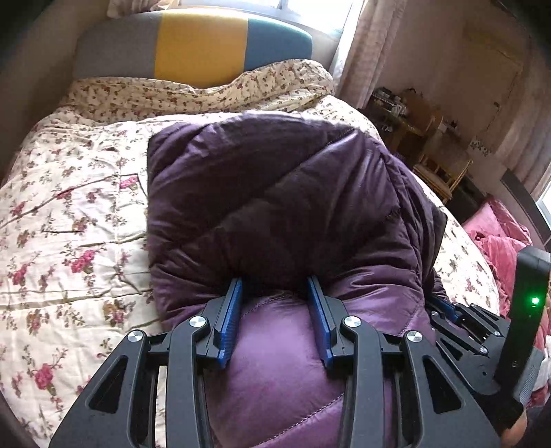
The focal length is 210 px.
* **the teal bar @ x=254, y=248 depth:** Not in this picture
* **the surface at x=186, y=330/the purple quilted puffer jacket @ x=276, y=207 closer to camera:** The surface at x=186, y=330
